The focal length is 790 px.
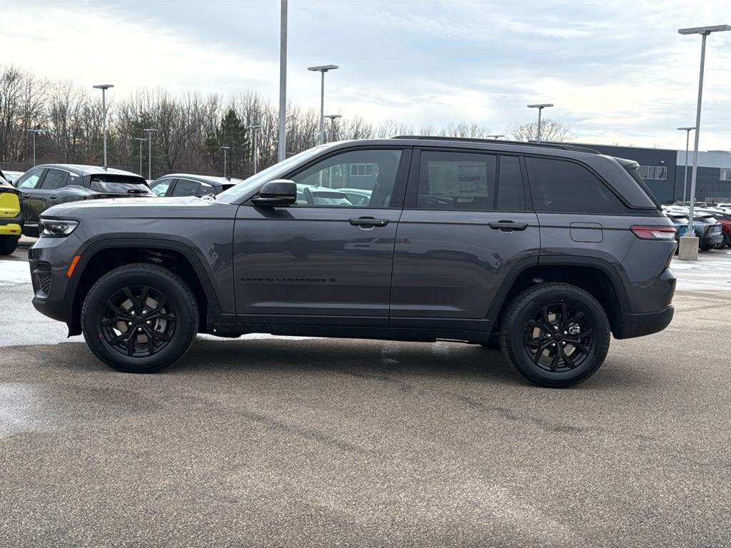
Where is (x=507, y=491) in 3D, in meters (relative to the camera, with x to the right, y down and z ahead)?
(0.68, 1.05, 3.83)

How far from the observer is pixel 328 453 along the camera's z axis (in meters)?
4.27

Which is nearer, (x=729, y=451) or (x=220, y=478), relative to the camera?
(x=220, y=478)

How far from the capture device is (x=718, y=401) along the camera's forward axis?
5.79 meters

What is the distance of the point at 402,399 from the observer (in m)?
5.45

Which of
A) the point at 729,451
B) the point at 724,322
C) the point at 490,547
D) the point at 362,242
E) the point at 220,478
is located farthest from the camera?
the point at 724,322

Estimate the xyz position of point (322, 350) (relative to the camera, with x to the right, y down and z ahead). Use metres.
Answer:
(-0.39, 0.69, 7.16)

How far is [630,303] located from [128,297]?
3.76m

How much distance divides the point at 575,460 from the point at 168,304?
3.12 meters

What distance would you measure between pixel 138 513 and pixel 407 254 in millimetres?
2983

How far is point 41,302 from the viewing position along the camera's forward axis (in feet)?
19.5

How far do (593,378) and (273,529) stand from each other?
3.85 meters

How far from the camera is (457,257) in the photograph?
19.2 feet

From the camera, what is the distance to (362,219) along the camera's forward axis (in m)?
5.85

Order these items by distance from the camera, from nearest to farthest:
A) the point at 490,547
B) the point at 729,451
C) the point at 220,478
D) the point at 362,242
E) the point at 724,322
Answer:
the point at 490,547 < the point at 220,478 < the point at 729,451 < the point at 362,242 < the point at 724,322

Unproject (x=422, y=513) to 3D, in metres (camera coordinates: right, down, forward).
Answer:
(0.26, 1.06, 3.53)

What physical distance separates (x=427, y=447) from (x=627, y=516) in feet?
3.97

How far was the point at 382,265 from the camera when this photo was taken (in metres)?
5.85

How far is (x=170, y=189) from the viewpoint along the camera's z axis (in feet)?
52.9

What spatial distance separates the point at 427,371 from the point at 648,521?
304 cm

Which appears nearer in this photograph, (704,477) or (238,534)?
(238,534)

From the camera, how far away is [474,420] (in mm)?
5020
